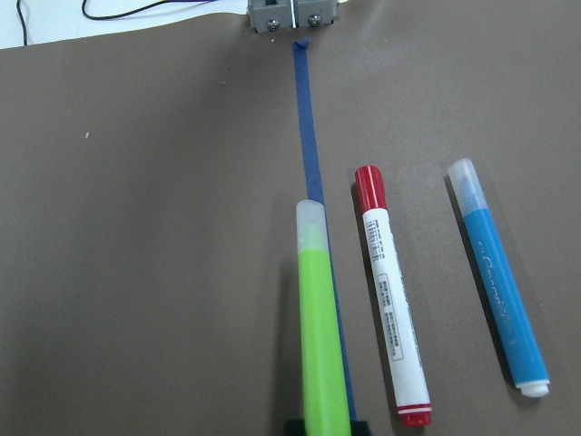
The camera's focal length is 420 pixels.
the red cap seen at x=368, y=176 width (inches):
0.6
